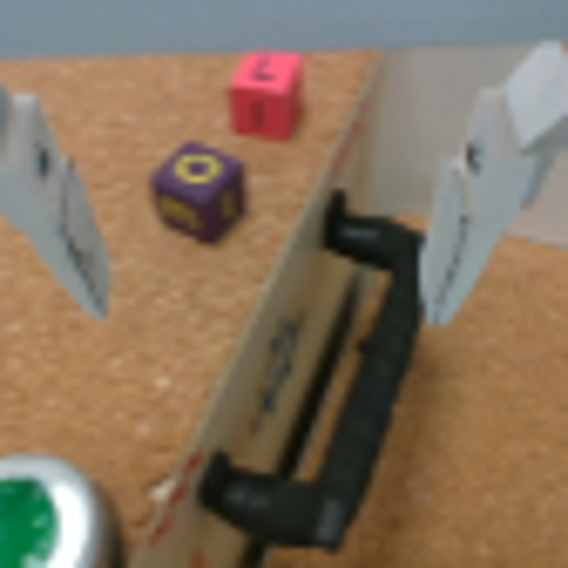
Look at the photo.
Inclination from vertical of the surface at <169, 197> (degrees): 1°
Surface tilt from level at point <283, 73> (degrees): 4°
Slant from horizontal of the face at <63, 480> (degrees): 18°
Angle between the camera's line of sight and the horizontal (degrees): 54°
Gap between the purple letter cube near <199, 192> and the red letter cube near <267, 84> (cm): 4.8 cm
